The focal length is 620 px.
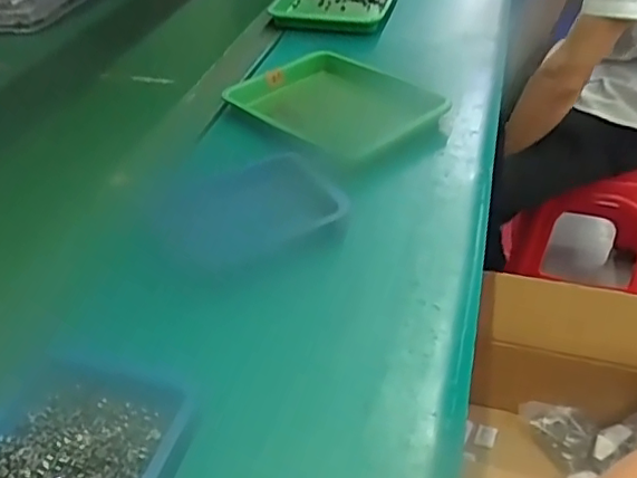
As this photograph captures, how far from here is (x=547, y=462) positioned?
1.143 m

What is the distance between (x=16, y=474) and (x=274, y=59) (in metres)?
0.684

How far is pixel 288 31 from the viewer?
0.873 meters

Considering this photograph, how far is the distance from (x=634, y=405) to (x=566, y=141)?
492 mm

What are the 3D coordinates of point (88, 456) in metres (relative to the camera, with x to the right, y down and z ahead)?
(-0.135, 0.127, 0.362)

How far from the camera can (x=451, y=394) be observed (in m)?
0.401

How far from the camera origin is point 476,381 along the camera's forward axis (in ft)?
3.996

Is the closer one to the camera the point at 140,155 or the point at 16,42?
the point at 140,155

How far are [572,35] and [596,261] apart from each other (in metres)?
0.872

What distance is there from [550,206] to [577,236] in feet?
1.302

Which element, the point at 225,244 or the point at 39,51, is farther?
the point at 39,51

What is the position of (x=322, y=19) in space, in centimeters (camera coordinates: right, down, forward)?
(0.6, -30.5, 86.9)

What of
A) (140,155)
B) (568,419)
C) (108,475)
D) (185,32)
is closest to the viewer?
(108,475)

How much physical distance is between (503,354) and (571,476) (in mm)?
238

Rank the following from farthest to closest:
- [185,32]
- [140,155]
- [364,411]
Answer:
[185,32]
[140,155]
[364,411]

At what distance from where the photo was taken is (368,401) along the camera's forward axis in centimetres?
40.4

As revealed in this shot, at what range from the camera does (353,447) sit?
38.1 cm

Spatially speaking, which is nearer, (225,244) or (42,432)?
(42,432)

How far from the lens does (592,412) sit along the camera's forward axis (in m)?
1.170

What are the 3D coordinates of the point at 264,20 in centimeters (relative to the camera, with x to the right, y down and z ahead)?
(-7.7, -31.2, 89.1)

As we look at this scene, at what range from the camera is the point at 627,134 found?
44.15 inches

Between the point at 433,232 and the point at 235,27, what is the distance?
0.886 meters

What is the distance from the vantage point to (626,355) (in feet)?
3.581
